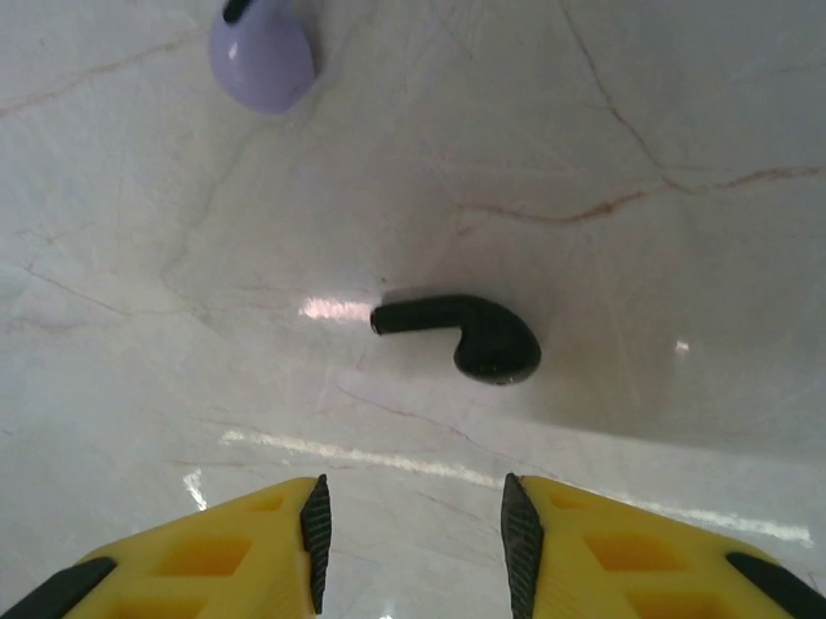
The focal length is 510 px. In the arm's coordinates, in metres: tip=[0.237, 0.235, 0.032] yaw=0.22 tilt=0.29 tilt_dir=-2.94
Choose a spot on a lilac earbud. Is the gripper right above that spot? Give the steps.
Lilac earbud: at (261, 53)
Where the gripper would land: (443, 424)
Gap right in the image ≈ -0.026 m
Gap up in the image ≈ 0.075 m
Image right, in the arm's axes = (cos(yaw), sin(yaw)) = (cos(0.22), sin(0.22)) = (0.976, 0.218)
Image up, in the arm's axes = (-sin(yaw), cos(yaw)) = (-0.218, 0.976)
Move = gap right · image right + gap up · image up = -0.026 · (0.976, 0.218) + 0.075 · (-0.218, 0.976) = (-0.042, 0.068) m
New position = tip + move = (0.237, 0.235) + (-0.042, 0.068) = (0.195, 0.303) m
Distance to move = √((-0.042)² + 0.068²) = 0.080 m
Lined up (within 0.02 m)? 0.080 ≥ 0.02, so no
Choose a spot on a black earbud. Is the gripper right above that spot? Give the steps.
Black earbud: at (465, 338)
Where the gripper would land: (443, 424)
Gap right in the image ≈ 0.004 m
Gap up in the image ≈ 0.024 m
Image right, in the arm's axes = (cos(yaw), sin(yaw)) = (cos(0.22), sin(0.22)) = (0.976, 0.218)
Image up, in the arm's axes = (-sin(yaw), cos(yaw)) = (-0.218, 0.976)
Move = gap right · image right + gap up · image up = 0.004 · (0.976, 0.218) + 0.024 · (-0.218, 0.976) = (-0.001, 0.024) m
New position = tip + move = (0.237, 0.235) + (-0.001, 0.024) = (0.236, 0.259) m
Distance to move = √((-0.001)² + 0.024²) = 0.024 m
Lined up (within 0.02 m)? 0.024 ≥ 0.02, so no
